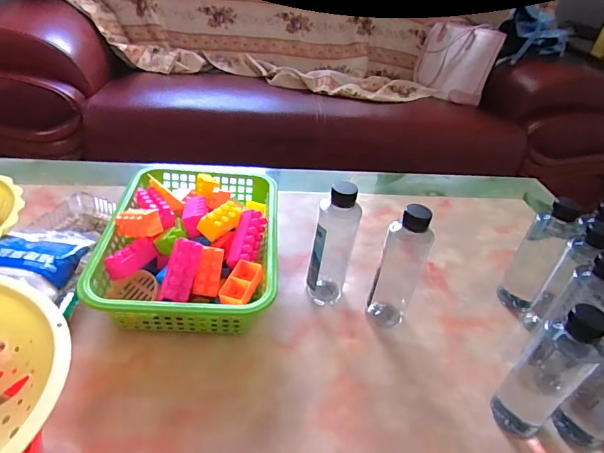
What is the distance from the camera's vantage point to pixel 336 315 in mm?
574

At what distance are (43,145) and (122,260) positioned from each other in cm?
86.0

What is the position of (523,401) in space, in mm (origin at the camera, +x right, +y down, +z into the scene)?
(238, 188, 458)

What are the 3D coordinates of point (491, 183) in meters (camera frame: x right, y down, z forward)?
(0.399, -0.090, 0.895)

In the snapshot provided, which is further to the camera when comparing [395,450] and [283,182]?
[283,182]

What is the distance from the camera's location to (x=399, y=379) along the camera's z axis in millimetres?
511

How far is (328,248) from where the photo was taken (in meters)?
0.537

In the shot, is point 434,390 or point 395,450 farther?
point 434,390

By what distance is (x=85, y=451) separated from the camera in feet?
1.338

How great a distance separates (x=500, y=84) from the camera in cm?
151.2

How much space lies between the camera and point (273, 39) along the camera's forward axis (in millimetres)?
1580

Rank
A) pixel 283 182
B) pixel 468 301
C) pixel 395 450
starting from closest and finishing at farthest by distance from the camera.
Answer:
1. pixel 395 450
2. pixel 468 301
3. pixel 283 182

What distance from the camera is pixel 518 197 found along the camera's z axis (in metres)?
0.874

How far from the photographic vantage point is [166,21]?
1.520 meters

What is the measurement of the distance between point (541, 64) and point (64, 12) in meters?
1.635

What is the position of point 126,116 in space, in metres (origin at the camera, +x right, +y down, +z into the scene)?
(-0.509, -0.320, 1.238)

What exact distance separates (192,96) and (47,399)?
3.709 ft

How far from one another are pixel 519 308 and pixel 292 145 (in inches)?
33.13

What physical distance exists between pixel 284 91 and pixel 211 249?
942 mm

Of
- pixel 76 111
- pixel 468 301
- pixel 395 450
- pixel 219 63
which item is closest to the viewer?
pixel 395 450

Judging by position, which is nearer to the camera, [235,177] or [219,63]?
[235,177]

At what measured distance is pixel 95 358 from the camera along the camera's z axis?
0.482 meters

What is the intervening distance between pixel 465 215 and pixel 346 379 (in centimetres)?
44.5
